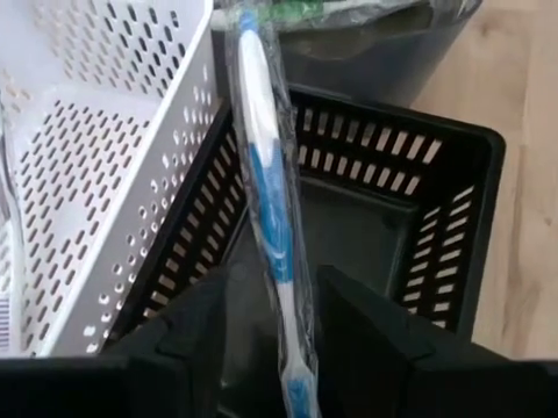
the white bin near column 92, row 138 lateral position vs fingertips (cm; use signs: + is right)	-9.7
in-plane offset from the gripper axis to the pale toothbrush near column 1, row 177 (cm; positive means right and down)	(-12.0, -1.1)
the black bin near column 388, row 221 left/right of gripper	right
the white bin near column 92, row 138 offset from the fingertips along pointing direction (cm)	13.2
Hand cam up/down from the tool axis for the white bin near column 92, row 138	up
